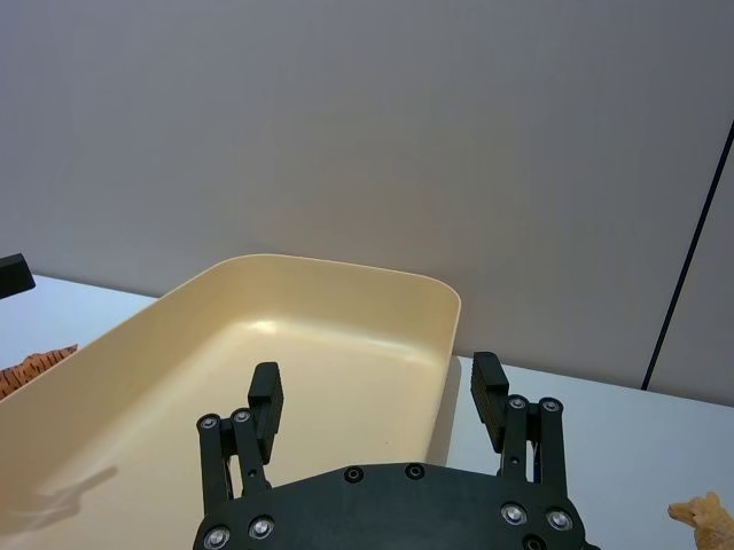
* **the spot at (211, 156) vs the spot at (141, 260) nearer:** The spot at (211, 156).
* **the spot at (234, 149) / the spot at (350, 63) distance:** 14.3 centimeters.
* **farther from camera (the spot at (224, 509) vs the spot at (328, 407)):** The spot at (328, 407).
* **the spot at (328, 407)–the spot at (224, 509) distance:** 28.1 centimeters.
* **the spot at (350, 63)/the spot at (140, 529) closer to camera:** The spot at (140, 529).
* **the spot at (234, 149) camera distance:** 43.4 centimeters.
